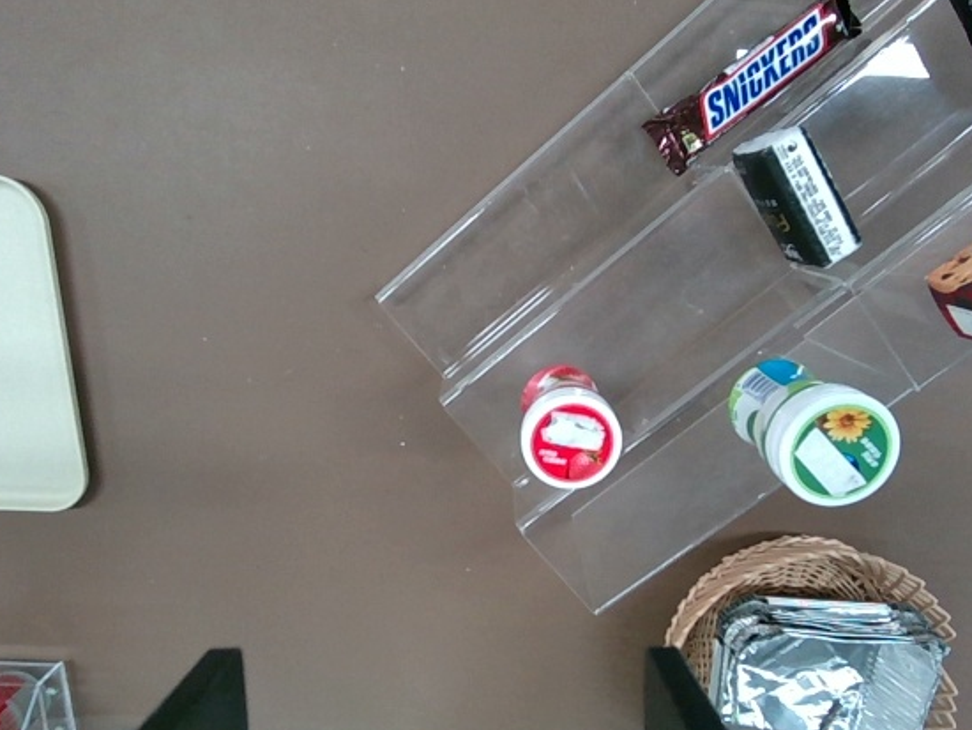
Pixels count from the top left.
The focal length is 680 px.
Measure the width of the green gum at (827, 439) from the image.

4.9 centimeters

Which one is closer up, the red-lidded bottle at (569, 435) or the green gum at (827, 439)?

the green gum

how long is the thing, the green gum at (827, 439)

9.1 centimeters

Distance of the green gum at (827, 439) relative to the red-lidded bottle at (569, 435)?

12.7 centimeters

